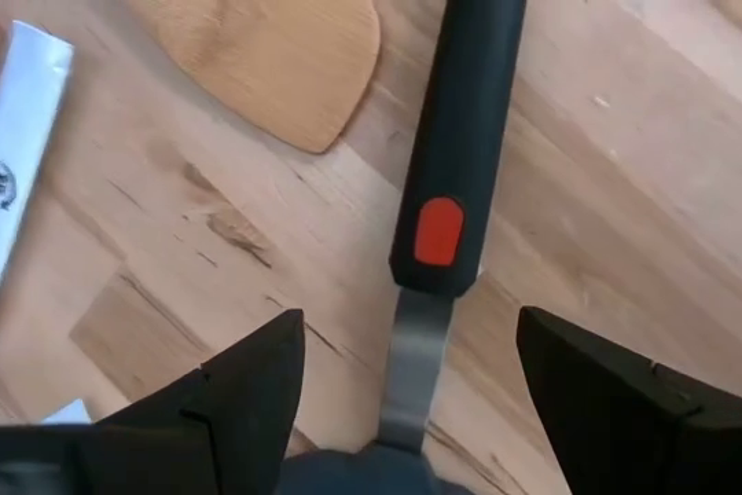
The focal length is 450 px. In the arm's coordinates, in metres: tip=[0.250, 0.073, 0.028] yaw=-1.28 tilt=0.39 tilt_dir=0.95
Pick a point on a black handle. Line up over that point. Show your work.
Black handle: pixel (458, 143)
Going straight down, the gripper lands at: (435, 303)
Gap right in the image ≈ 0.007 m
Gap up in the image ≈ 0.048 m
Image right, in the arm's axes = (cos(yaw), sin(yaw)) = (cos(-1.28), sin(-1.28)) = (0.287, -0.958)
Image up, in the arm's axes = (-sin(yaw), cos(yaw)) = (0.958, 0.287)
Move = gap right × image right + gap up × image up = 0.007 × (0.287, -0.958) + 0.048 × (0.958, 0.287) = (0.048, 0.007) m
Target = tip + move = (0.250, 0.073) + (0.048, 0.007) = (0.298, 0.080) m
Distance to move = √(0.048² + 0.007²) = 0.049 m
Lined up already (within 0.02 m)? 0.049 ≥ 0.02, so no
